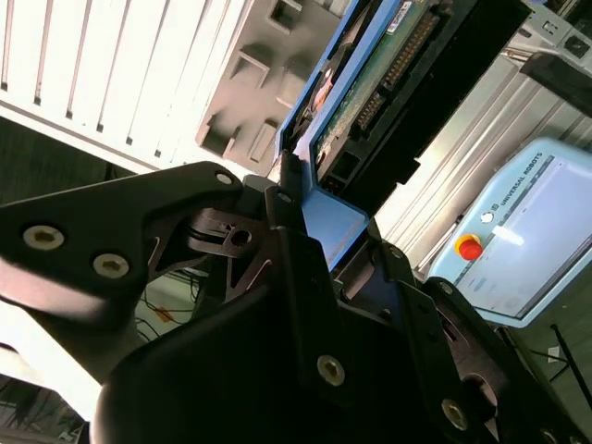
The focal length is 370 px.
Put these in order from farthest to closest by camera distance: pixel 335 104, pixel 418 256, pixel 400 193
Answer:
pixel 418 256
pixel 400 193
pixel 335 104

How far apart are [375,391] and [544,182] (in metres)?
0.521

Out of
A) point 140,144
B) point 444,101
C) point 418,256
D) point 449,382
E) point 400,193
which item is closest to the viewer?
point 449,382

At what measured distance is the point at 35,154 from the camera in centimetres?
137.9

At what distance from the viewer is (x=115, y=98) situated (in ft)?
1.518

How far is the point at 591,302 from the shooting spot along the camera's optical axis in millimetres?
1734

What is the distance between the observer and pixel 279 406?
0.062m

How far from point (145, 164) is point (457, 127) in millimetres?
425

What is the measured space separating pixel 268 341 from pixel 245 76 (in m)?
0.417

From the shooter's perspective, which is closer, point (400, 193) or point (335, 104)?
point (335, 104)

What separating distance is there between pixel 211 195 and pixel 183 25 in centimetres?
40.0

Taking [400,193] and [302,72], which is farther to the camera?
[400,193]

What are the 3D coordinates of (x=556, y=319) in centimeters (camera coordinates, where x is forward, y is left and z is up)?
(178.8, -129.2, -49.3)

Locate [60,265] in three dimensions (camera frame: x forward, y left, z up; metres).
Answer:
(0.064, 0.041, -0.008)

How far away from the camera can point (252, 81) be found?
44.0cm

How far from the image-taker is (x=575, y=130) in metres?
0.479

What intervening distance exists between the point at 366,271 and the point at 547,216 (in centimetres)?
50.7

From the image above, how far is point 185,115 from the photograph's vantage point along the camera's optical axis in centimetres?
47.4

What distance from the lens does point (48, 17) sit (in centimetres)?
41.5

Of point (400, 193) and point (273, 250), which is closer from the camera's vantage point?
point (273, 250)

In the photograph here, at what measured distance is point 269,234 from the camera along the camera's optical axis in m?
0.099

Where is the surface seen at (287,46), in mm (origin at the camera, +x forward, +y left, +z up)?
(424, 9, 202)

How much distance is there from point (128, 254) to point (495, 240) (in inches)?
21.97
